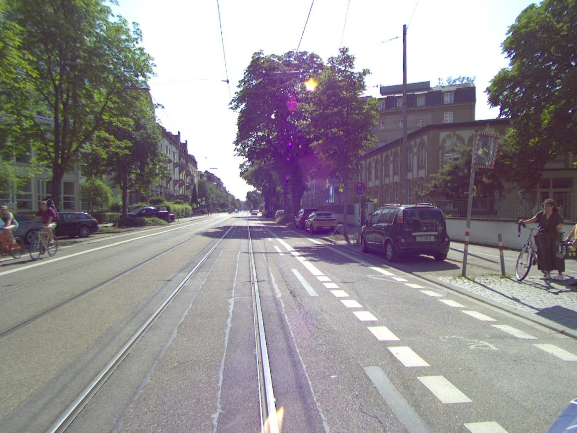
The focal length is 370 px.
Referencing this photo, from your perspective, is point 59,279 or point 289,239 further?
point 289,239

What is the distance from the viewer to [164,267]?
949 centimetres

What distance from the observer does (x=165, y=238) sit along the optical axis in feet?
62.7

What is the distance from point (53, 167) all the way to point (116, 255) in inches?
554

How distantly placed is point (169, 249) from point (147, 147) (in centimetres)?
2320

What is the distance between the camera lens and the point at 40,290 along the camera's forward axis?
6797 millimetres

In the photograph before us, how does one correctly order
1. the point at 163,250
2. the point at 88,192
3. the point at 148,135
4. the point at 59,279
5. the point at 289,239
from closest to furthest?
the point at 59,279 → the point at 163,250 → the point at 289,239 → the point at 148,135 → the point at 88,192

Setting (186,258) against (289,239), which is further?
(289,239)

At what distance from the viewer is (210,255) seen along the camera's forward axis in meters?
12.1

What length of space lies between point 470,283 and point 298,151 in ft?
92.4

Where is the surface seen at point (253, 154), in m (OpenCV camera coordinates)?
(-3.80, -6.53, 40.95)

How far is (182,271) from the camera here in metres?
8.86

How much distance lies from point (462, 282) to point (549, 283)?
1.55m

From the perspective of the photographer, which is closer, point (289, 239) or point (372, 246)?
point (372, 246)

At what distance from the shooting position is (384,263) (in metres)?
10.9

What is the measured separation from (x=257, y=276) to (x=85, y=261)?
569 centimetres

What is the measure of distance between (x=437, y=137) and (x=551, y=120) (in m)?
8.94

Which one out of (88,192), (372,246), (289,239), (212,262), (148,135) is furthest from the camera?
(88,192)

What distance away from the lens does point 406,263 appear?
1061 cm

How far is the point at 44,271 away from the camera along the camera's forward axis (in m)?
9.07

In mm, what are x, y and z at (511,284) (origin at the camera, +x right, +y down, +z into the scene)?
(4387, 1296, 7479)

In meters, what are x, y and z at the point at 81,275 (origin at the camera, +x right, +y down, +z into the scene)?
(-4.66, 1.27, 8.34)

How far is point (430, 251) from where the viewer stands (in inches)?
411
